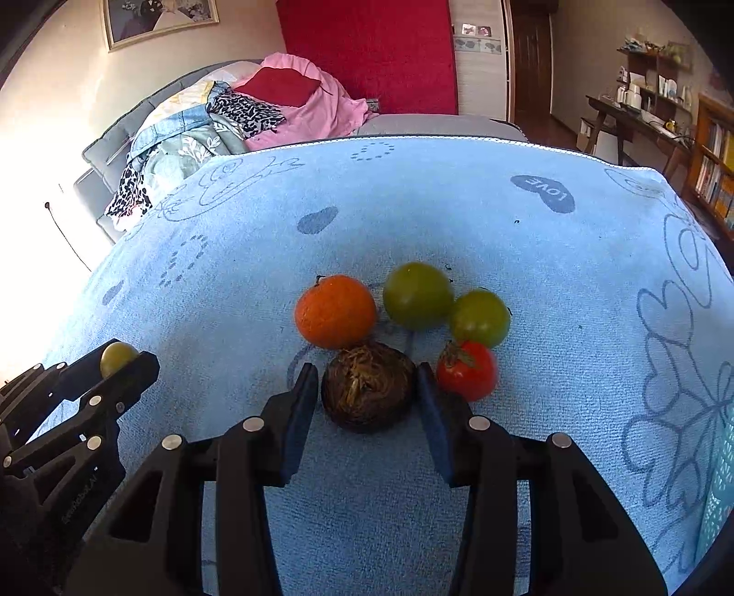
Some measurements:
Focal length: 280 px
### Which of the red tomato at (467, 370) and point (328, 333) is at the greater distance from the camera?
point (328, 333)

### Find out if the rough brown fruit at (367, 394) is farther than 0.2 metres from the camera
no

